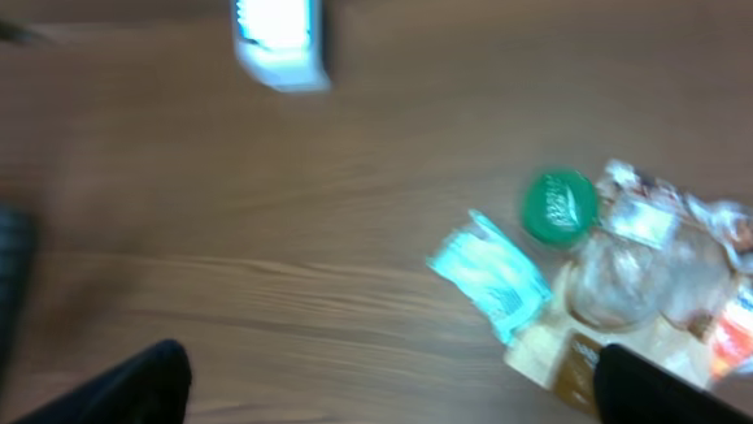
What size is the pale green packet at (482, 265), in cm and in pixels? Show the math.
Actual size ~ 11.4 cm
Edges: (452, 234), (534, 319)
Size in pixels = sqrt((534 - 452)**2 + (319 - 234)**2) = 118 px
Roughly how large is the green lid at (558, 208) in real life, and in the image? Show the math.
Actual size ~ 6.4 cm
Edges: (532, 235), (587, 180)
Size in pixels = sqrt((587 - 532)**2 + (235 - 180)**2) = 78 px
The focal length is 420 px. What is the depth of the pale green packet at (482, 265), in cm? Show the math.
Depth = focal length * actual size / size in pixels = 420 * 11.4 / 118 = 40.6 cm
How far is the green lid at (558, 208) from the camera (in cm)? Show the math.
Depth = focal length * actual size / size in pixels = 420 * 6.4 / 78 = 34.5 cm
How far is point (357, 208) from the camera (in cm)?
49.7
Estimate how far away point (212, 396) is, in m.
0.496
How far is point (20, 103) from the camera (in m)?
0.719
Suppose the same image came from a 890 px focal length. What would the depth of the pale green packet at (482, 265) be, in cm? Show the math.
Depth = focal length * actual size / size in pixels = 890 * 11.4 / 118 = 86.0 cm
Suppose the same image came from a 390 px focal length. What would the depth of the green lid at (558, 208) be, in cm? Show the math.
Depth = focal length * actual size / size in pixels = 390 * 6.4 / 78 = 32.0 cm
